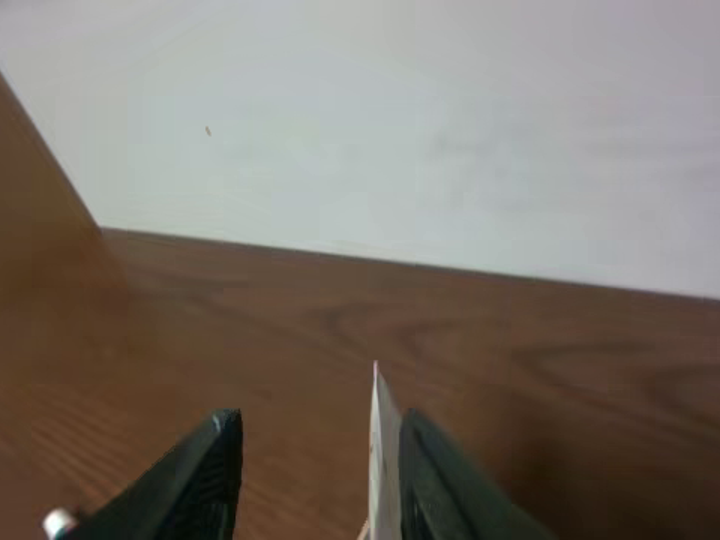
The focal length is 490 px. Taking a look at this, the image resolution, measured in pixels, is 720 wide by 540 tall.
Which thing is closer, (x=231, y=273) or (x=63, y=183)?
(x=231, y=273)

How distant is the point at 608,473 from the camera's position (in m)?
0.340

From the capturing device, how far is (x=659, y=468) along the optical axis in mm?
338

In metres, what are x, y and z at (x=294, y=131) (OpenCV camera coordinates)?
(-0.068, -0.143, 0.495)

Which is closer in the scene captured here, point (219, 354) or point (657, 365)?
point (657, 365)

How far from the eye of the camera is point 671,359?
15.65 inches

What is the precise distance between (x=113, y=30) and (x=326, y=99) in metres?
0.266

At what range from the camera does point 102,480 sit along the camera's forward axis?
40.7cm

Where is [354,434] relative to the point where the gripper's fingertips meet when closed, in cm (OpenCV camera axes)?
(0.4, 10.0, 30.5)

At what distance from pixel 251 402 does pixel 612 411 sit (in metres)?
0.295

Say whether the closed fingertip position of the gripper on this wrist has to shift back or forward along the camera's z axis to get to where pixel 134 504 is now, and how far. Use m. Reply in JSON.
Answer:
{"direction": "back", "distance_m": 0.039}

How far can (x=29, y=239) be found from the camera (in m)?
0.716

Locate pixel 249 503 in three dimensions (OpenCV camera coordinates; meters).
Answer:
(-0.085, 0.180, 0.369)

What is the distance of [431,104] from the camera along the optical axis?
417 mm

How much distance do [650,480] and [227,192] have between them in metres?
0.505

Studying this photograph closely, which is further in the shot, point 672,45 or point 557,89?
point 557,89

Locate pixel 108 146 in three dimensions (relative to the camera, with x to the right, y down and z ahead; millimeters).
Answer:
(-350, -173, 646)

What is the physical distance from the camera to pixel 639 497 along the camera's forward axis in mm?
326

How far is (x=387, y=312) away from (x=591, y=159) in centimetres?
22.6

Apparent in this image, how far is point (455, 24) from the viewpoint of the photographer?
1.210 ft

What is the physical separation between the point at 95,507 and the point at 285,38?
0.440 meters

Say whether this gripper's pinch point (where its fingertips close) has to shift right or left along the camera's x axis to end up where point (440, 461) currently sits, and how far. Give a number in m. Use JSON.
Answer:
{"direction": "right", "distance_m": 0.021}

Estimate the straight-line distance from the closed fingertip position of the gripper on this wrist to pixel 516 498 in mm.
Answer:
295

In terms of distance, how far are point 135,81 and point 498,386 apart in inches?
20.03

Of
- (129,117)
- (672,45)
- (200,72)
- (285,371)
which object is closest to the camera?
(672,45)

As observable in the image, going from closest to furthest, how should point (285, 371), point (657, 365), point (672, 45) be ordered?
point (672, 45)
point (657, 365)
point (285, 371)

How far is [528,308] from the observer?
0.466 metres
